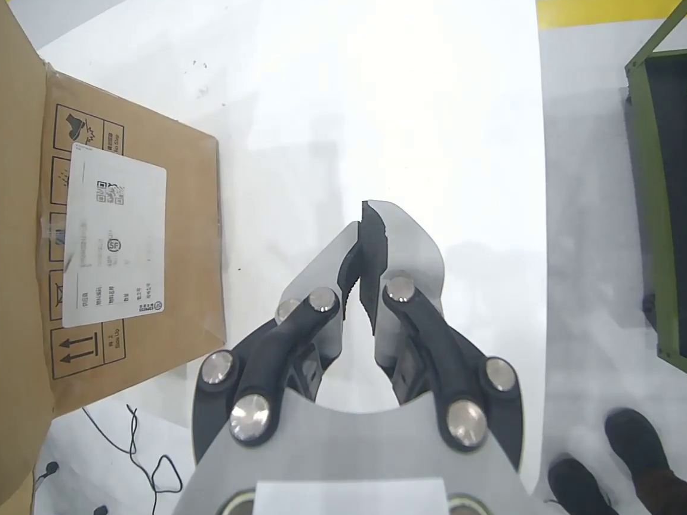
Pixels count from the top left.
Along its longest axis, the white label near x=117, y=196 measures 130 mm.
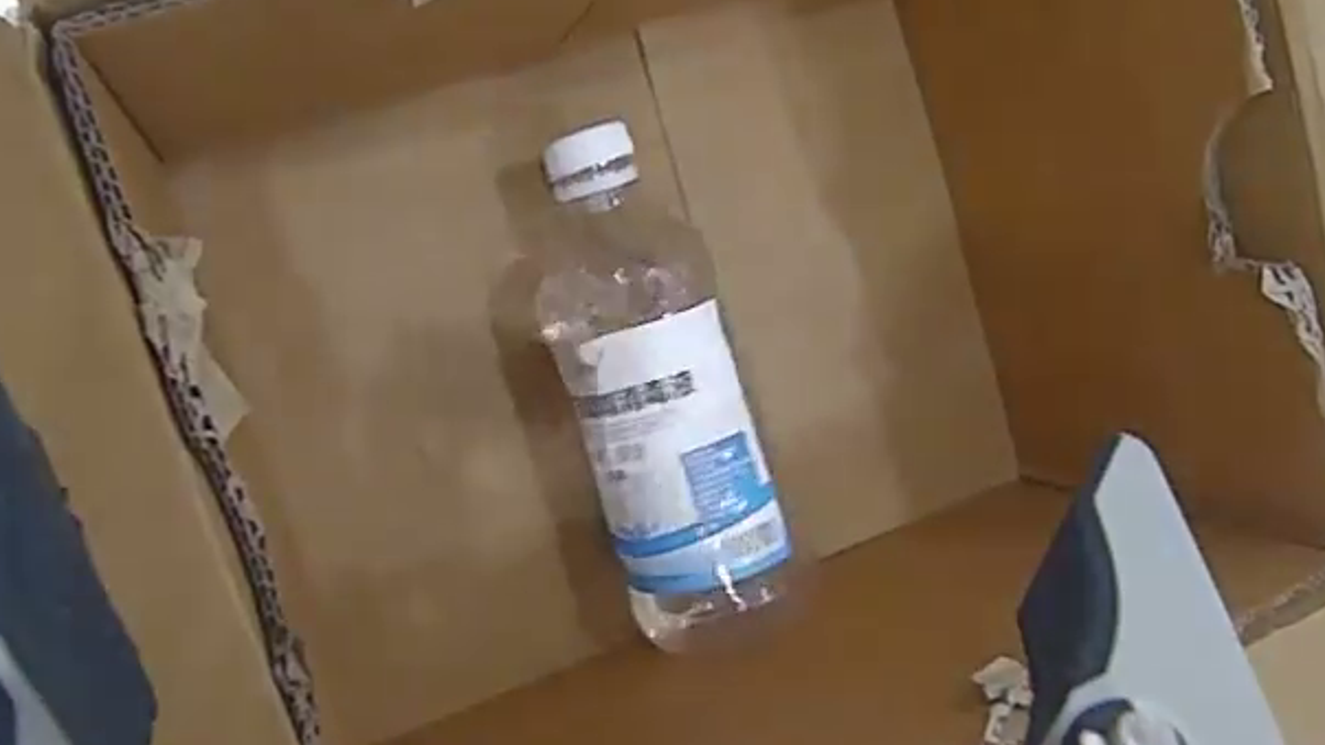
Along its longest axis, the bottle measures 177 mm.
